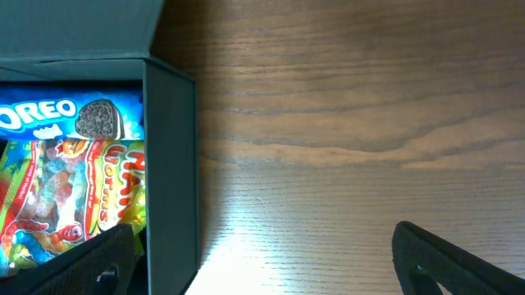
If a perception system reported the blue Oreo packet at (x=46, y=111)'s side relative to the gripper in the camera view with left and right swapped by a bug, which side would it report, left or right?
Right.
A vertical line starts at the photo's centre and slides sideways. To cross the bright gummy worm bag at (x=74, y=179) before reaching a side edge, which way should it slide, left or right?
Left.
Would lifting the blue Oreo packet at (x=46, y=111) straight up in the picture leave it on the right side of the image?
No.
